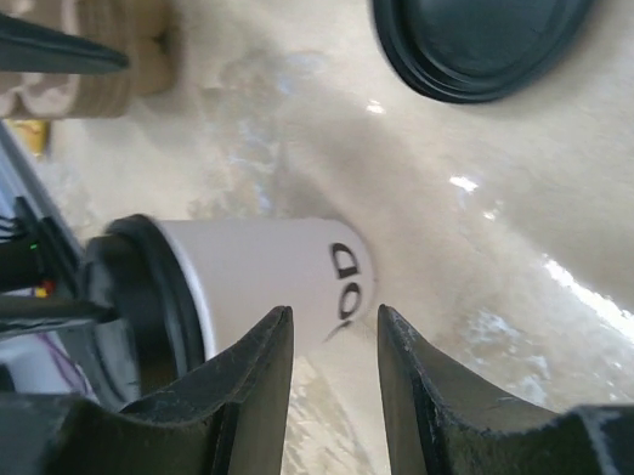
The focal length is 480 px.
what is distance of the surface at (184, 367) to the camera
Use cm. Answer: About 16.7 centimetres from the camera.
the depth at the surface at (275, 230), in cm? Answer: About 21.2 centimetres from the camera.
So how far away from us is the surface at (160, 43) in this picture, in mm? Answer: About 354 millimetres.
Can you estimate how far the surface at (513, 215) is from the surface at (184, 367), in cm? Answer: approx 14.1 centimetres
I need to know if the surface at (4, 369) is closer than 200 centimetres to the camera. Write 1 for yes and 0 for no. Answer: 1
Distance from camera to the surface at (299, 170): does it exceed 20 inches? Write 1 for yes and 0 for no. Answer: 0
